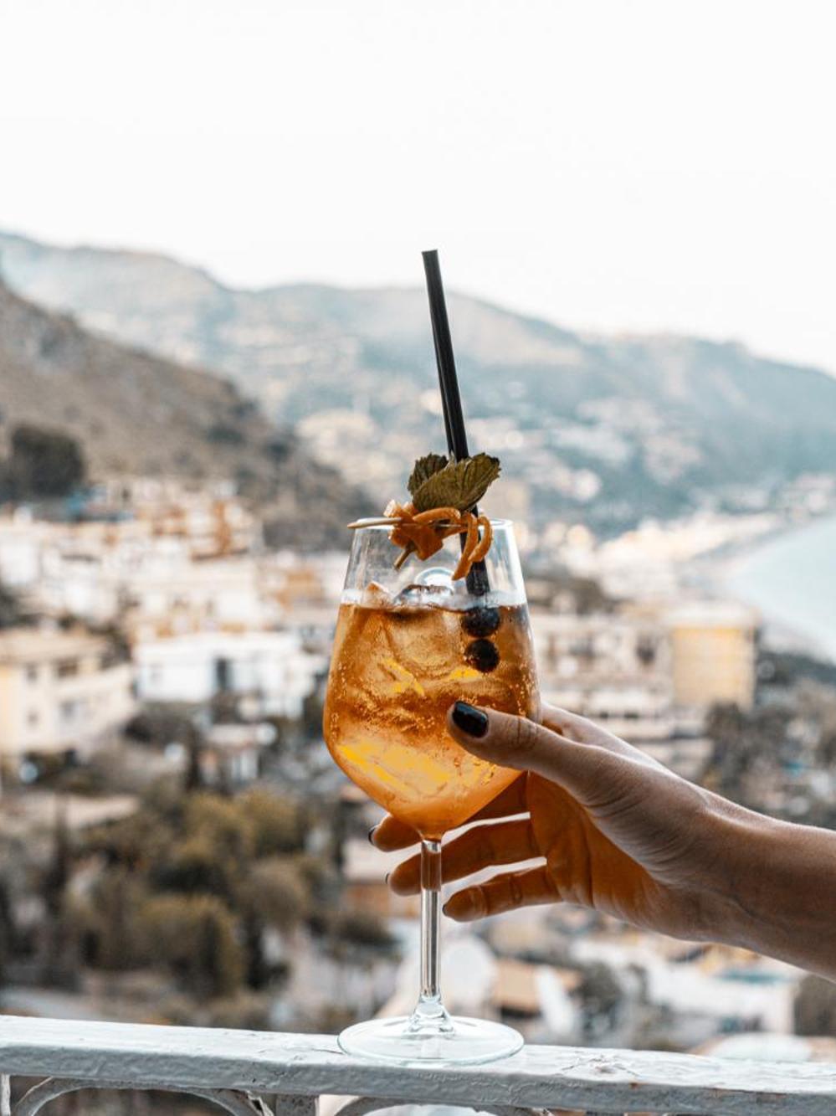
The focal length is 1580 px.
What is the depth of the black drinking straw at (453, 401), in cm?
76.7
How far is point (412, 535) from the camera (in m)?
0.714
